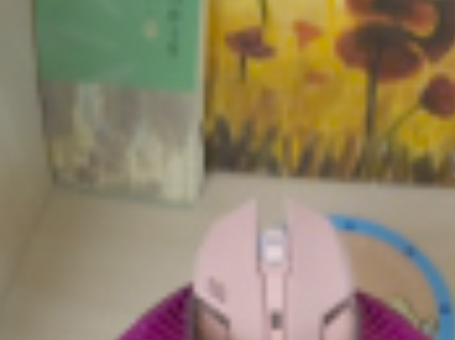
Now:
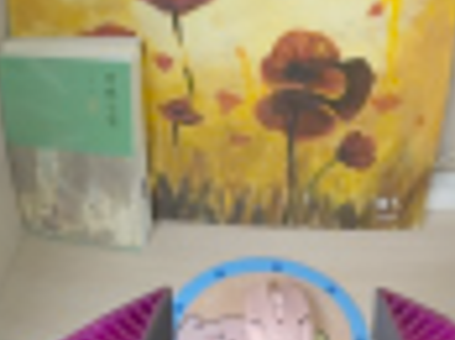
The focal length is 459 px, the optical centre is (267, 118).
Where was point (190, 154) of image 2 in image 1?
[257, 94]
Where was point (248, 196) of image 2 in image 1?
[319, 144]
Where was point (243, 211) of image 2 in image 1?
[311, 162]
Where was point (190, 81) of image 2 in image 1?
[264, 8]
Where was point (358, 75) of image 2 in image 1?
[449, 12]
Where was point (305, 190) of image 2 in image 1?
[383, 140]
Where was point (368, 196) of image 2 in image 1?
[447, 148]
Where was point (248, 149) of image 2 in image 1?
[324, 89]
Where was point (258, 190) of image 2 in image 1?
[331, 138]
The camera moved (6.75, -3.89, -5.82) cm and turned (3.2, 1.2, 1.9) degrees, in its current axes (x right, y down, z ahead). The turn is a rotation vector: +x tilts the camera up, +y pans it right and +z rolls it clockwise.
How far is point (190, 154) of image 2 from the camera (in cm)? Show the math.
In image 1: (257, 94)
Lens distortion: small
Without the rotation = (257, 94) rotated by (-3.2, -1.2, -1.9) degrees = (247, 120)
Disparity in x = 247 - 190 = 57 px
Pixels from centre = 247 - 267 = -20 px
Depth = (focal length × move right - pixels from centre × move ahead) / disparity = (459 × 6.75 - (-20) × (-5.82)) / 57 = (3098.25 - 116.4) / 57 = 2981.85 / 57 = 52.3 cm
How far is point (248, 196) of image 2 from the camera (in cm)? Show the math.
In image 1: (319, 144)
Lens distortion: small
Without the rotation = (319, 144) rotated by (-3.2, -1.2, -1.9) degrees = (311, 168)
Disparity in x = 311 - 248 = 63 px
Pixels from centre = 311 - 267 = 44 px
Depth = (focal length × move right - pixels from centre × move ahead) / disparity = (459 × 6.75 - 44 × (-5.82)) / 63 = (3098.25 - (-256.08)) / 63 = 3354.33 / 63 = 53.2 cm
